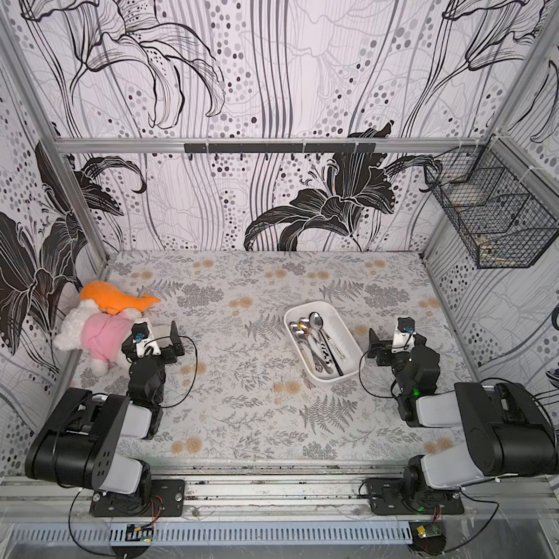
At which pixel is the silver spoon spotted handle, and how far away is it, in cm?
(324, 353), 95.8 cm
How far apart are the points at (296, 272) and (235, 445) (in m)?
0.600
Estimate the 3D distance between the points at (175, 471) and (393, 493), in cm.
49.8
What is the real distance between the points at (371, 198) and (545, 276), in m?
0.499
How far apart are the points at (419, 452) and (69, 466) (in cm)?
76.1
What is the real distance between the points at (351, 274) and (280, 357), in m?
0.412
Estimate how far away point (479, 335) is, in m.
1.007
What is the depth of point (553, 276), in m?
0.766
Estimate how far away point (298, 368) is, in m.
0.955
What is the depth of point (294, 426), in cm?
85.7
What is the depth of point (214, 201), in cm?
111.2
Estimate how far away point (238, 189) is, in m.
1.075
